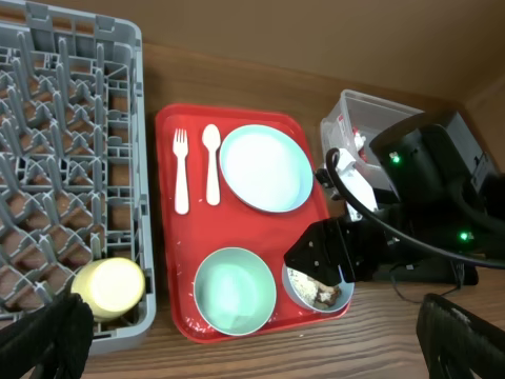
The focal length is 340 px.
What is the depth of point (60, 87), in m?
0.534
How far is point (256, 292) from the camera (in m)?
0.513
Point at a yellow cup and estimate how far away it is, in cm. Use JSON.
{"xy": [108, 283], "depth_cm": 35.8}
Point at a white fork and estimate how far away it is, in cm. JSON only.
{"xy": [181, 145], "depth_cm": 58.9}
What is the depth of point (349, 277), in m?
0.331
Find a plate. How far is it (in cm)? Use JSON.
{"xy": [267, 173], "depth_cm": 63.6}
